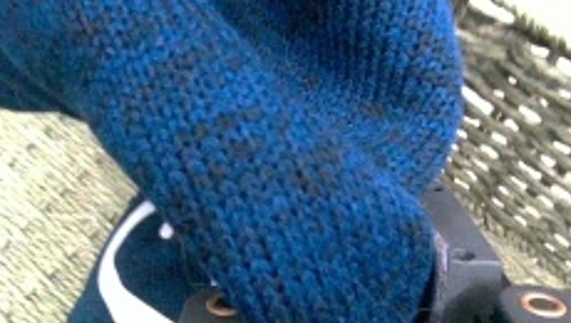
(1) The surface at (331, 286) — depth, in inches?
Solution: Its depth is about 3 in.
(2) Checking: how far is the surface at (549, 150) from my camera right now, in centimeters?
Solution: Depth: 17 cm.
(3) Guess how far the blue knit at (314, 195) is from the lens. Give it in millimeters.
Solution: Depth: 71 mm.
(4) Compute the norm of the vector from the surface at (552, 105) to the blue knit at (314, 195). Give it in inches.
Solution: roughly 4 in
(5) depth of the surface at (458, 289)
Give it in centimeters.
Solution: 8 cm, roughly.
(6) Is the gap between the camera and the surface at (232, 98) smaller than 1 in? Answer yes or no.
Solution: No
